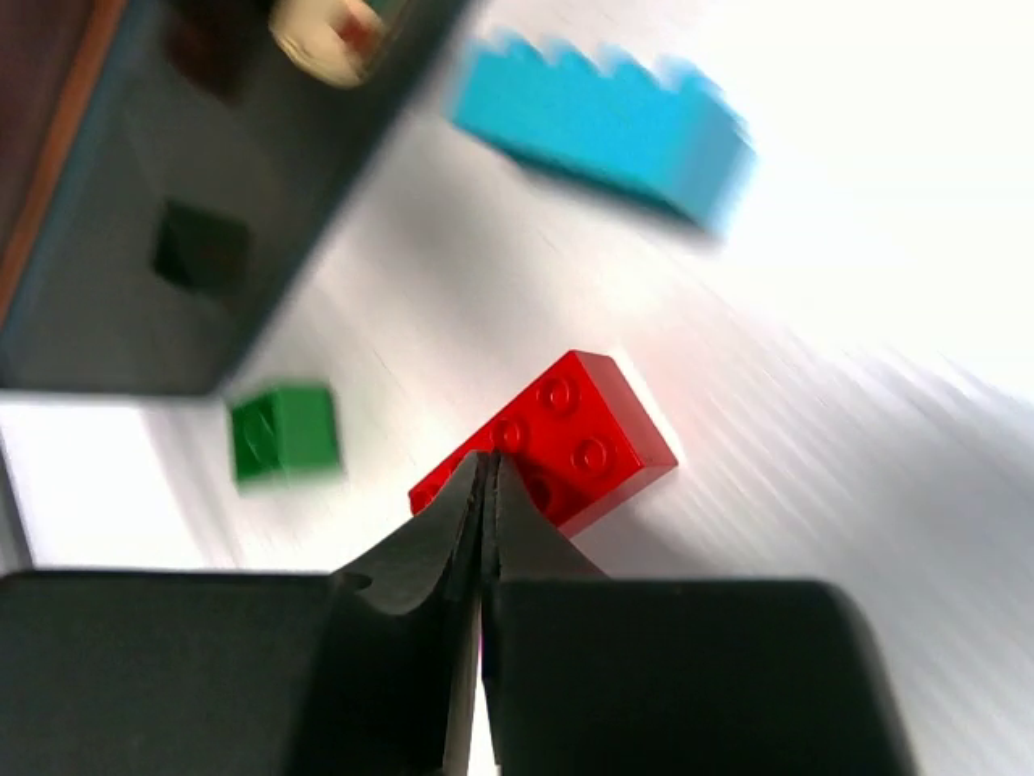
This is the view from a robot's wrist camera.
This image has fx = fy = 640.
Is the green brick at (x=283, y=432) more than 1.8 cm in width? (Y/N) Y.
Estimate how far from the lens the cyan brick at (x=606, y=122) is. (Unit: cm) Approx. 12.6 cm.
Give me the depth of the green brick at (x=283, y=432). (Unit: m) Approx. 0.203 m.
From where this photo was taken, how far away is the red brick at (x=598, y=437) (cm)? Approx. 13.6 cm.
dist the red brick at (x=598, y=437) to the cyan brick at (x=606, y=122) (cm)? Approx. 6.4 cm.
